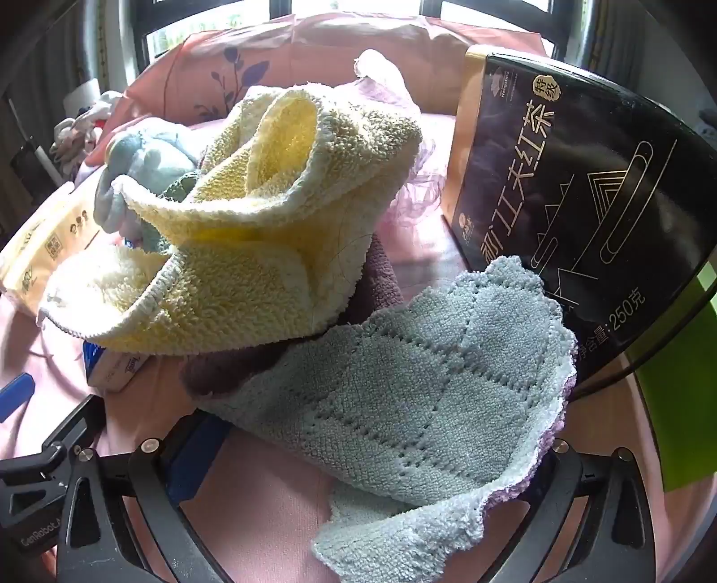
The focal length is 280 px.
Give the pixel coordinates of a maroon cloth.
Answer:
(377,287)

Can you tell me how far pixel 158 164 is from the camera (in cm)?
11.7

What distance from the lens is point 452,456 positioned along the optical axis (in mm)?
63

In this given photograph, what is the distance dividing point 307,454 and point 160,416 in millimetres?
71

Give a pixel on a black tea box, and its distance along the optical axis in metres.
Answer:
(583, 202), 0.065 metres

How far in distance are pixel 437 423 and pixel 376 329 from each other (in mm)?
33

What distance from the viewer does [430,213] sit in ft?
0.56

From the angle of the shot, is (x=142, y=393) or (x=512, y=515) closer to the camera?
(x=512, y=515)

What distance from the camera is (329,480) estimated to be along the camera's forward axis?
8.1cm

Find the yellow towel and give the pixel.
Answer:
(269, 233)

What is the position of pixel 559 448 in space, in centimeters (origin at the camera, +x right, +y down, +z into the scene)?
(6.3, 4.4, 6.0)

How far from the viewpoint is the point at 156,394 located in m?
0.10

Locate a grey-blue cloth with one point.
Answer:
(412, 395)

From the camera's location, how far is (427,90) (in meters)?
0.35

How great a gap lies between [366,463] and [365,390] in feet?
0.07

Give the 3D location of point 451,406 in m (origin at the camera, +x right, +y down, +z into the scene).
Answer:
(0.026, 0.028, 0.070)

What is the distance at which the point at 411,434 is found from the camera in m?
0.07

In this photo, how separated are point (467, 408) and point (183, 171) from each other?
19.0 centimetres

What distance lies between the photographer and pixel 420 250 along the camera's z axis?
0.15 meters

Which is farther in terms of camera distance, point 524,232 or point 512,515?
point 524,232

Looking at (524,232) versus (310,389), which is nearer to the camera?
(310,389)
